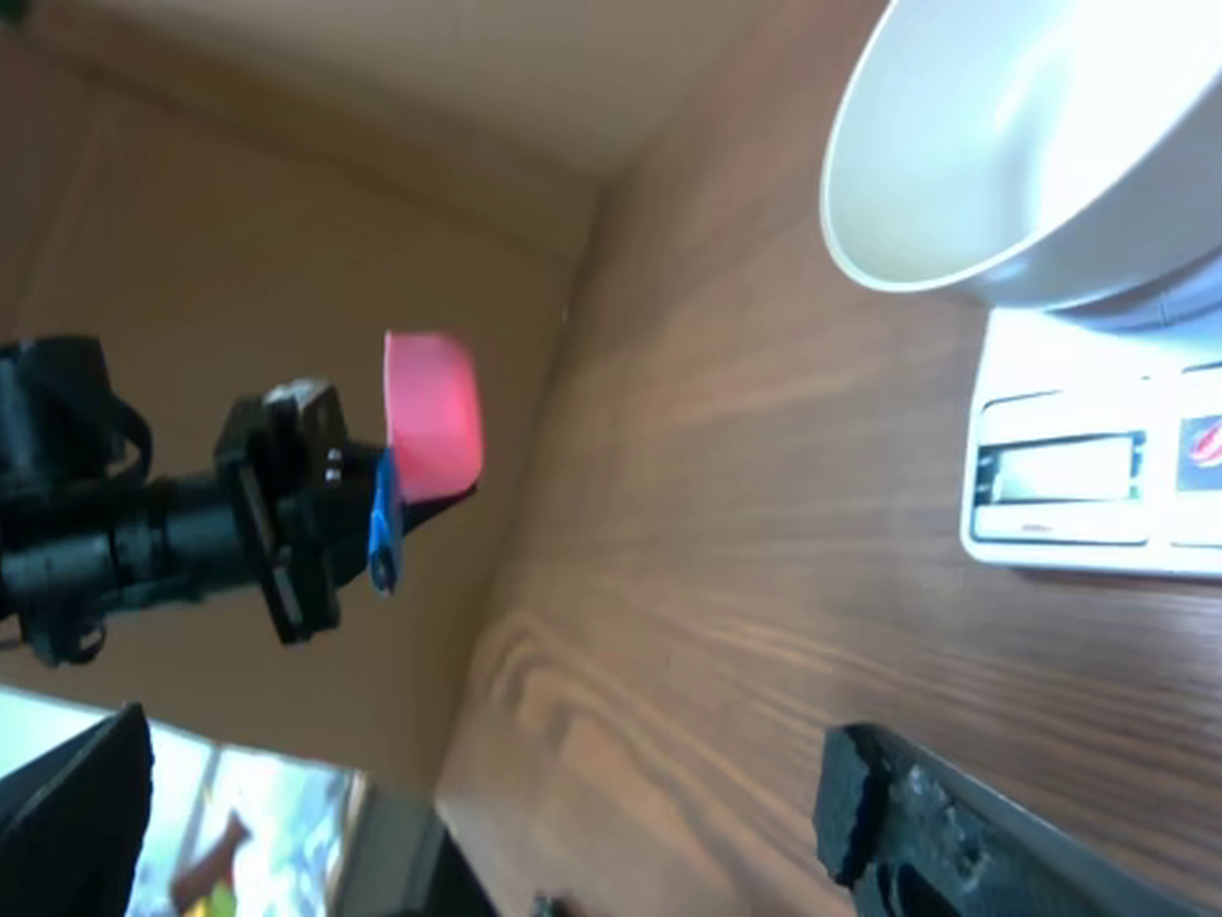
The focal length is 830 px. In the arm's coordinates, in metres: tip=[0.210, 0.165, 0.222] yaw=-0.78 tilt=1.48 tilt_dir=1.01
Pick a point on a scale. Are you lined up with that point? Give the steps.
Scale: at (1144, 449)
Going straight down, the gripper lands: right of the image
Gap right in the image ≈ 0.014 m (measured parallel to the ground, though from here the point appears left of the landing spot)
Gap up in the image ≈ 0.153 m
Image right, in the arm's axes = (cos(yaw), sin(yaw)) = (cos(-0.78), sin(-0.78)) = (0.711, -0.703)
Image up, in the arm's axes = (-sin(yaw), cos(yaw)) = (0.703, 0.711)
Move = gap right × image right + gap up × image up = 0.014 × (0.711, -0.703) + 0.153 × (0.703, 0.711) = (0.118, 0.099) m
Target = tip + move = (0.210, 0.165) + (0.118, 0.099) = (0.328, 0.264) m
Length of the move = √(0.118² + 0.099²) = 0.154 m
Lined up (within 0.02 m)? 0.154 ≥ 0.02, so no
